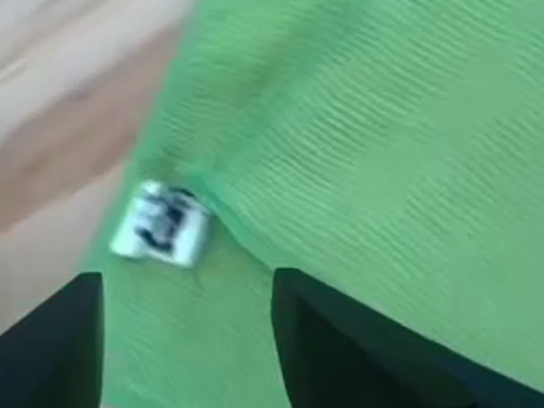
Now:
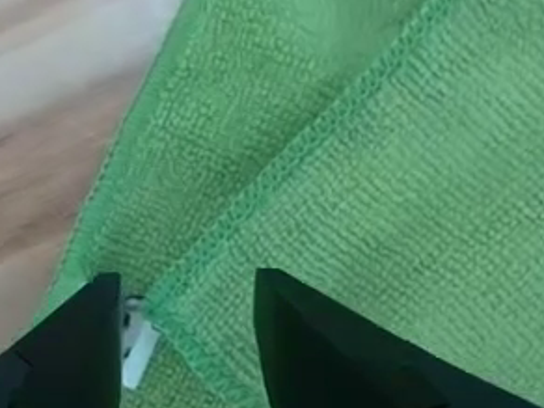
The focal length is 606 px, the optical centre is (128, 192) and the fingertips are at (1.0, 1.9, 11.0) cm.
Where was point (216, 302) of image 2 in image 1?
[255, 186]
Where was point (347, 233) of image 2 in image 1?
[358, 113]
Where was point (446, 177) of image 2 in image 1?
[437, 56]
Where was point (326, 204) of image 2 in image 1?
[338, 92]
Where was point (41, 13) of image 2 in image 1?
out of view
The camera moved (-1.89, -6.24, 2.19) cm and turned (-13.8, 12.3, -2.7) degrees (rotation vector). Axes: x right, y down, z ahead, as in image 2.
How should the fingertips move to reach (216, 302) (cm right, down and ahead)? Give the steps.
Same point in image 1: (255, 186)
Lens distortion: small
Without the rotation = (255, 186) rotated by (13.8, -12.3, 2.7) degrees = (128, 41)
Parallax in y = 41 - 302 = -261 px
Pixels from centre = 41 - 192 = -151 px
Depth = (focal length × move down - pixels from centre × move ahead) / parallax = (606 × (-6.24) - (-151) × 2.19) / (-261) = (-3781.44 - (-330.69)) / (-261) = -3450.75 / (-261) = 13.2 cm
Right of the camera = (x - centre x) × depth / focal length = (216 - 128) × 13.2 / 606 = 1.9 cm
Down from the camera = (y - centre y) × depth / focal length = (302 - 192) × 13.2 / 606 = 2.4 cm
Offset = (right, down, depth) - fingertips = (1.9, 2.4, 13.2) - (1.0, 1.9, 11.0) = (0.9, 0.5, 2.2) cm
Between the fingers? no
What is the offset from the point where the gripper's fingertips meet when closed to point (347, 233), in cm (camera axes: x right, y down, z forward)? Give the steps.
Same point in image 1: (358, 113)
Lens distortion: small
Without the rotation = (358, 113) rotated by (13.8, -12.3, 2.7) degrees = (234, -26)
Parallax in y = -26 - 233 = -259 px
Pixels from centre = -26 - 192 = -218 px
Depth = (focal length × move down - pixels from centre × move ahead) / parallax = (606 × (-6.24) - (-218) × 2.19) / (-259) = (-3781.44 - (-477.42)) / (-259) = -3304.02 / (-259) = 12.8 cm
Right of the camera = (x - centre x) × depth / focal length = (347 - 128) × 12.8 / 606 = 4.6 cm
Down from the camera = (y - centre y) × depth / focal length = (233 - 192) × 12.8 / 606 = 0.9 cm
Offset = (right, down, depth) - fingertips = (4.6, 0.9, 12.8) - (1.0, 1.9, 11.0) = (3.6, -1.0, 1.8) cm
Between the fingers? no
